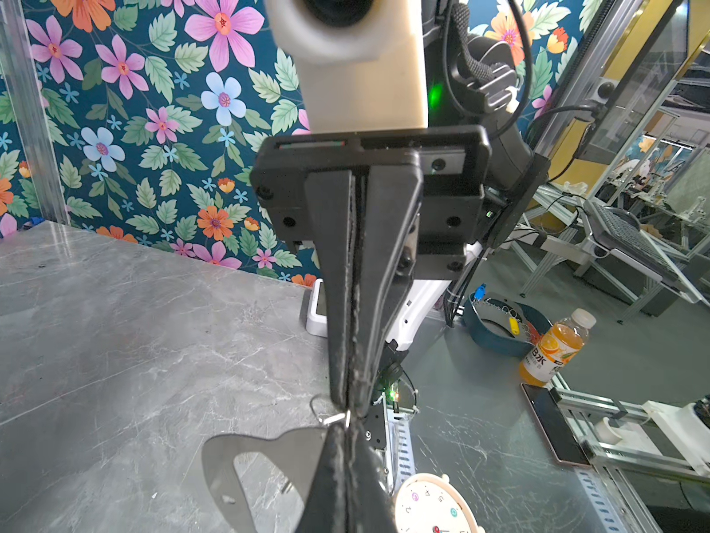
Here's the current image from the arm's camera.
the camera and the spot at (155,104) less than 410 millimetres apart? No
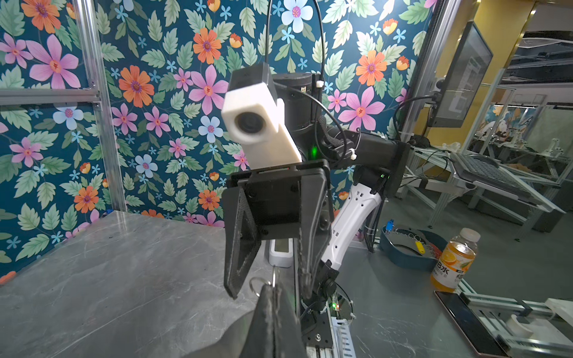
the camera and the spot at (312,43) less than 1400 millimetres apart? Yes
